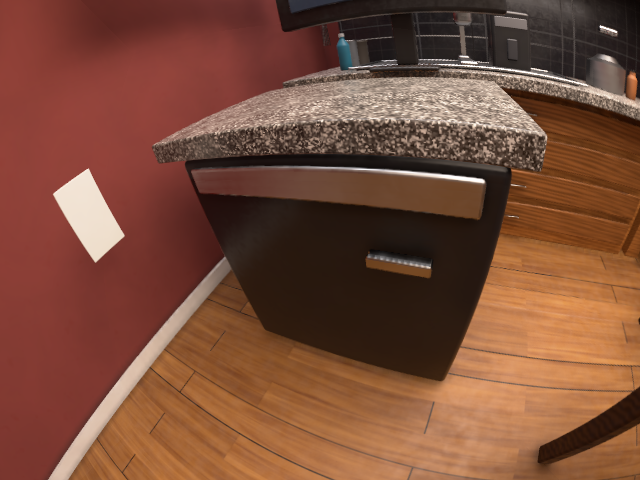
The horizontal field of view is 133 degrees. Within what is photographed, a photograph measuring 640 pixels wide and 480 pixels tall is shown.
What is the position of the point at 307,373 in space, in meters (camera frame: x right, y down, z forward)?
(-0.051, 0.542, 1.034)

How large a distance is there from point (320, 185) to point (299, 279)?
14.39 inches

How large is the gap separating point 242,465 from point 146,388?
64.1 cm

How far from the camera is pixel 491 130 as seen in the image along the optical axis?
0.349 meters

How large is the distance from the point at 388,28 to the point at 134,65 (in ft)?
5.634

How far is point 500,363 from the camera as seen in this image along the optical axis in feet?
2.850

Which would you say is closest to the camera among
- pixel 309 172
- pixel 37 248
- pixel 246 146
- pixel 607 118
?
pixel 309 172

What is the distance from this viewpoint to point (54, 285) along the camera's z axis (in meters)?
0.721

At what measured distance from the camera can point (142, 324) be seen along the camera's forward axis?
1134mm

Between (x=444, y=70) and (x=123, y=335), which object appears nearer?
(x=444, y=70)

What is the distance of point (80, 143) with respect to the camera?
75.2 cm

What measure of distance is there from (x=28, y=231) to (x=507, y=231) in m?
2.344

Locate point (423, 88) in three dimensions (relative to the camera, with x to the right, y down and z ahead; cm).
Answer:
(29.0, -42.4, 65.7)

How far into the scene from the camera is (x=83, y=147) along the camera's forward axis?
76.9cm

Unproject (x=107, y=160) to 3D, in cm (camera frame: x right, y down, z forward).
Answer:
(-88.7, -33.2, 88.2)

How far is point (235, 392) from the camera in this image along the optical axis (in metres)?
0.998

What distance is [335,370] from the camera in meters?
1.025

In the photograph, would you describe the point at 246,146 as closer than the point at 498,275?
Yes

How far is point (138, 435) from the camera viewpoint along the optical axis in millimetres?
826

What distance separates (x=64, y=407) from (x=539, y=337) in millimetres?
2149

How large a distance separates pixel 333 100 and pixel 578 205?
1.470m

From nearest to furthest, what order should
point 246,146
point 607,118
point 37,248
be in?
1. point 246,146
2. point 37,248
3. point 607,118

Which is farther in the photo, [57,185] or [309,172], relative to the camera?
[57,185]
